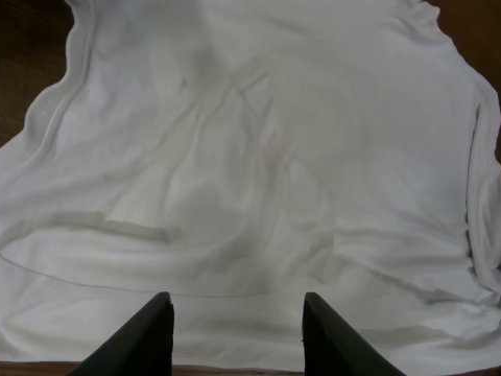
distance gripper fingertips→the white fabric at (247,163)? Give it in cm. Close to 17.1 cm.
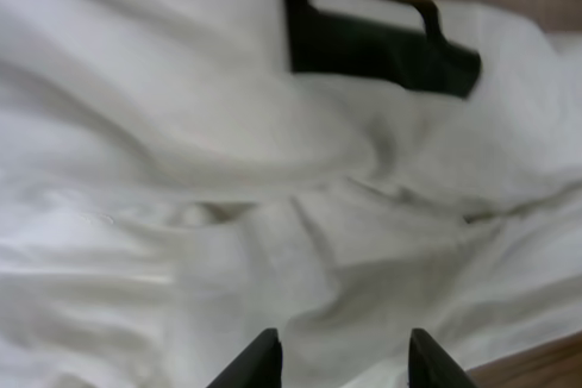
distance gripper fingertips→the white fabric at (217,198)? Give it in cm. Close to 8.6 cm.
